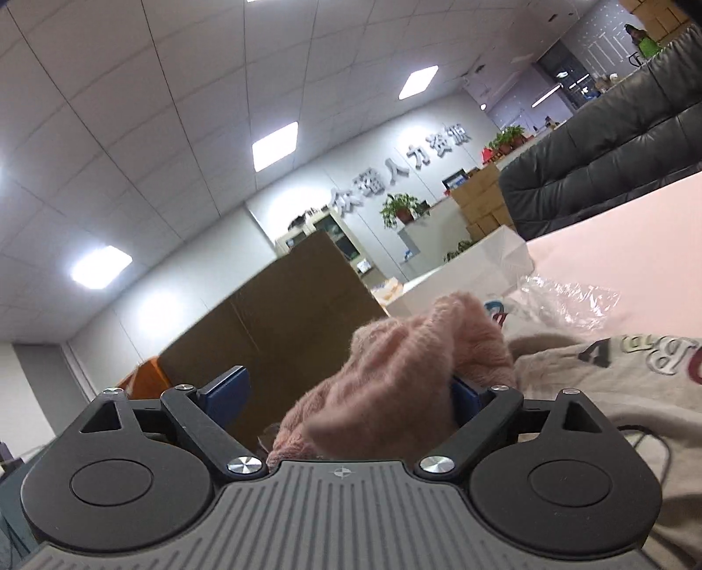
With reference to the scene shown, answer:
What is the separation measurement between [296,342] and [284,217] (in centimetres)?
376.0

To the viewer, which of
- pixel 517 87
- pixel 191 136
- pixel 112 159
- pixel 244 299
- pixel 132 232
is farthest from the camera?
pixel 517 87

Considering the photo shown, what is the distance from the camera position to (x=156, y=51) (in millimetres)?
1281

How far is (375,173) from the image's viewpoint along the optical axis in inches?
170.04

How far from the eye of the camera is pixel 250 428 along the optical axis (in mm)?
525

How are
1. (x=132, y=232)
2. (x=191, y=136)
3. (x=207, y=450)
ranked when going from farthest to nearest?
1. (x=132, y=232)
2. (x=191, y=136)
3. (x=207, y=450)

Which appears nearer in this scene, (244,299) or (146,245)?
(244,299)

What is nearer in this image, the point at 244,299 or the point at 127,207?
the point at 244,299

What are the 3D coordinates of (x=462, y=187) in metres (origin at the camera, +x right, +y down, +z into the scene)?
(1.114, -0.977, 2.771)

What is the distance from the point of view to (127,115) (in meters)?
1.57

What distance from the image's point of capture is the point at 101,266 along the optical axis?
277.7 cm

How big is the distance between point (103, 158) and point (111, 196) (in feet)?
1.52

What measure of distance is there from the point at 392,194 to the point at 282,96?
86.40 inches

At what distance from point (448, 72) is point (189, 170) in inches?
149.69

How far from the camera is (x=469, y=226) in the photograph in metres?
2.87

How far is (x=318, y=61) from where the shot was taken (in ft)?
7.70

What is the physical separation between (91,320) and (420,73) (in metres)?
5.47

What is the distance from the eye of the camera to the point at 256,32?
5.386 feet

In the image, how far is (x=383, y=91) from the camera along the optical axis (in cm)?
352.5

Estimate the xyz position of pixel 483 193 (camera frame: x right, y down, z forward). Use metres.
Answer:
(1.227, -0.870, 2.565)

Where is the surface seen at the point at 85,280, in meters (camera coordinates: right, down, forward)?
(-2.753, -0.143, 2.719)

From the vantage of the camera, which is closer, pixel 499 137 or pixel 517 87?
pixel 499 137

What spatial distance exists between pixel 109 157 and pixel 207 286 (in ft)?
7.43
